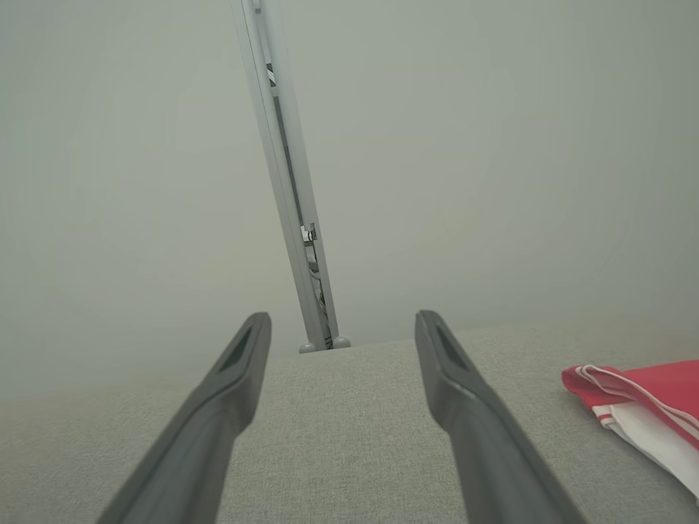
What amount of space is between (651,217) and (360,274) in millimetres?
564

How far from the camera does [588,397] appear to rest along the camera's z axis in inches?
11.69

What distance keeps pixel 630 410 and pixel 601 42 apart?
0.618 m

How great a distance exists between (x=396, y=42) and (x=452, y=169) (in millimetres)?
240

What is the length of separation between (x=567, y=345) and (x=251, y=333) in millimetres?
424

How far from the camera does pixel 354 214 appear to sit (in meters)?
0.713

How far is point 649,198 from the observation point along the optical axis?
0.679m

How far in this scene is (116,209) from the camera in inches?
28.16

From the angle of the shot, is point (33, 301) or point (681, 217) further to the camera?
point (33, 301)

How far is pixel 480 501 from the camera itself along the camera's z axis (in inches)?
2.43

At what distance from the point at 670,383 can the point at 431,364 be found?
0.306 m

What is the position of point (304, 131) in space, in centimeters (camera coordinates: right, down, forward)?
(-8.3, -24.4, 66.8)

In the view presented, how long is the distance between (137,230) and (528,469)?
819 mm

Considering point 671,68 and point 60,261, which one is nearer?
point 671,68

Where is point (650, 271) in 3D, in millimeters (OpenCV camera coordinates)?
(597, 18, 722)

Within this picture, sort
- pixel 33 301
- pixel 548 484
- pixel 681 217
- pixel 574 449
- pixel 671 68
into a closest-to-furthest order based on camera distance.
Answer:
pixel 548 484 < pixel 574 449 < pixel 671 68 < pixel 681 217 < pixel 33 301

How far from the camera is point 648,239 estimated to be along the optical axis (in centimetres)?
70.3

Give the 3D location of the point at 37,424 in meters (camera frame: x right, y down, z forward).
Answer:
(-0.375, 0.196, 0.412)

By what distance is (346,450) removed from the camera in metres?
0.298

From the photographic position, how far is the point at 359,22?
1.998 ft

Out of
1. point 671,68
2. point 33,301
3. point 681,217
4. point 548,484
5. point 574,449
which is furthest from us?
point 33,301

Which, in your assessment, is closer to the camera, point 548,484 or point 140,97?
point 548,484

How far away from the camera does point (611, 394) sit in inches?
11.48
